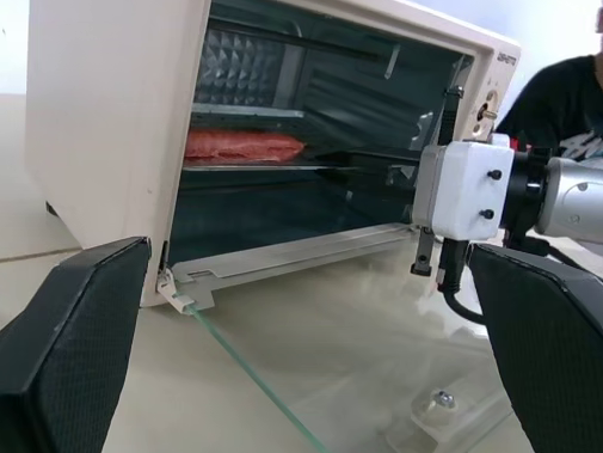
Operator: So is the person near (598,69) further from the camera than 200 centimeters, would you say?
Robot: Nope.
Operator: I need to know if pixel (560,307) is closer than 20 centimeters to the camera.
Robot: Yep.
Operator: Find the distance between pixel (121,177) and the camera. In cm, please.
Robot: 24
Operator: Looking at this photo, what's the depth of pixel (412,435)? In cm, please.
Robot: 24
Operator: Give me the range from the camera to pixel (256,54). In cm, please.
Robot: 44
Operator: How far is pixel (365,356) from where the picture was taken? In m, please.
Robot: 0.29
